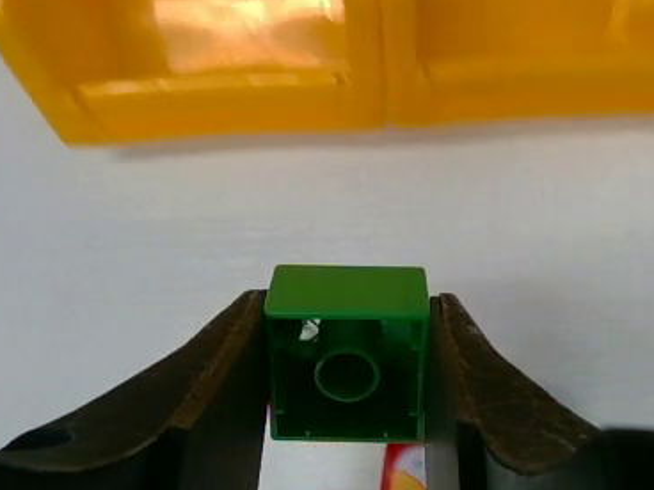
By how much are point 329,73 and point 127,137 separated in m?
0.081

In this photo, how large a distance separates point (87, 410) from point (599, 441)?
67mm

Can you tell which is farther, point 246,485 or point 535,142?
point 535,142

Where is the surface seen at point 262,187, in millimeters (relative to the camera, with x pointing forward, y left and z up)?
(284, 26, 24)

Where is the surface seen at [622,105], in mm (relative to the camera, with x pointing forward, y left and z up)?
(236, -104, 49)

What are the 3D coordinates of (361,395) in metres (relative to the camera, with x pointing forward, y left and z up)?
(0.134, -0.007, -0.029)

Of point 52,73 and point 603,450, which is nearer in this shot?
point 603,450

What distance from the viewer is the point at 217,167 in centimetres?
28.5

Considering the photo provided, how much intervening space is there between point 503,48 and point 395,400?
17.3cm

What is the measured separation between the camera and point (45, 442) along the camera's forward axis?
74 mm

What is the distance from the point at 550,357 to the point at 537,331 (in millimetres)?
12

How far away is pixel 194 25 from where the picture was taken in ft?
0.902

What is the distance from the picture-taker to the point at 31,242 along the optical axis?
297 mm

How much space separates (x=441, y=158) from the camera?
275 millimetres

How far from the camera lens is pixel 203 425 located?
8.9 cm

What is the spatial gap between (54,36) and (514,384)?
0.202 metres

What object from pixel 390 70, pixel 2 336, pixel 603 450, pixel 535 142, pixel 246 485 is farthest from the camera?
pixel 2 336

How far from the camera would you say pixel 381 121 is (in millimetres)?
246

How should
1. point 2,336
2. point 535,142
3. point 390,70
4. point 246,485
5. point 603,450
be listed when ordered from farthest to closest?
point 2,336 > point 535,142 > point 390,70 > point 246,485 > point 603,450

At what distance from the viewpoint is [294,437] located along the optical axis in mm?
145

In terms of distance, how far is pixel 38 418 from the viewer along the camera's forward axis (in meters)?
0.308

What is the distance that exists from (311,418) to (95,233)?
0.182 metres
